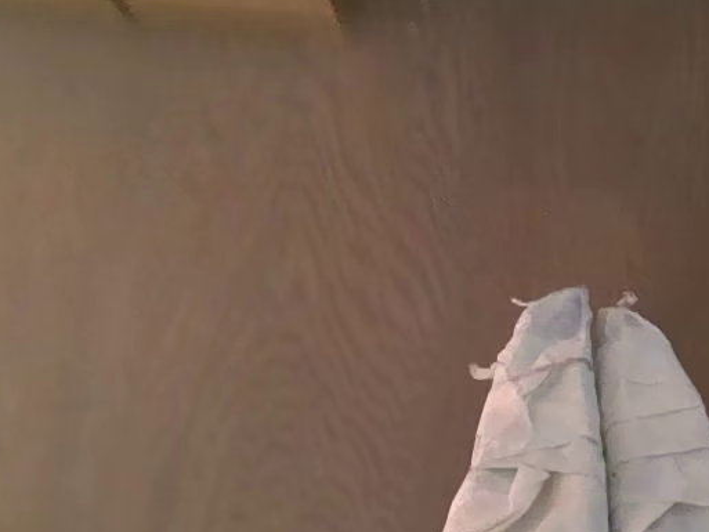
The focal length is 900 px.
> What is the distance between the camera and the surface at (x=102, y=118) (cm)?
I'd say 73.6 cm.
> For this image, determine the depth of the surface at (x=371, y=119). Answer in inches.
Looks like 27.7 in.
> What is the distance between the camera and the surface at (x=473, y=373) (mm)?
The depth is 656 mm.
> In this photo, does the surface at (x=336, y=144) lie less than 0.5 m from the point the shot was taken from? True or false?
False.
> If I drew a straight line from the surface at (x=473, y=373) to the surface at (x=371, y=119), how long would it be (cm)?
Just about 20.9 cm.
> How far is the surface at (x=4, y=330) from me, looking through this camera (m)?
0.723 m.
